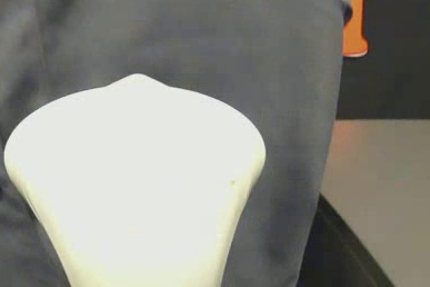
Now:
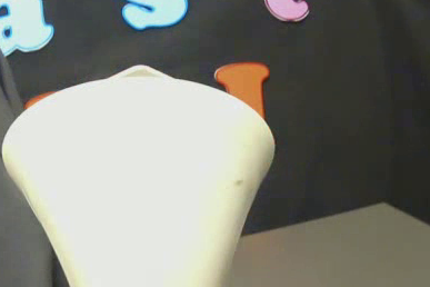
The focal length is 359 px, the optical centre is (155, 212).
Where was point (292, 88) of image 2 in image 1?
[391, 3]
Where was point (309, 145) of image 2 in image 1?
[397, 61]
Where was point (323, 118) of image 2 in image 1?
[414, 38]
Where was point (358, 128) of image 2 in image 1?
out of view
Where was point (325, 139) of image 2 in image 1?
[413, 58]
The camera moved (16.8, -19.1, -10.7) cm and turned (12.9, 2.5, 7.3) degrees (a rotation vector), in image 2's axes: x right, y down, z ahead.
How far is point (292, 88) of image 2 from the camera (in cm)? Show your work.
Match in image 1: (391, 3)
Lens distortion: too large to triangulate
Depth ≈ 101.4 cm
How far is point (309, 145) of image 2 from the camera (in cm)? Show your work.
Match in image 1: (397, 61)
Lens distortion: too large to triangulate
Depth ≈ 109.1 cm
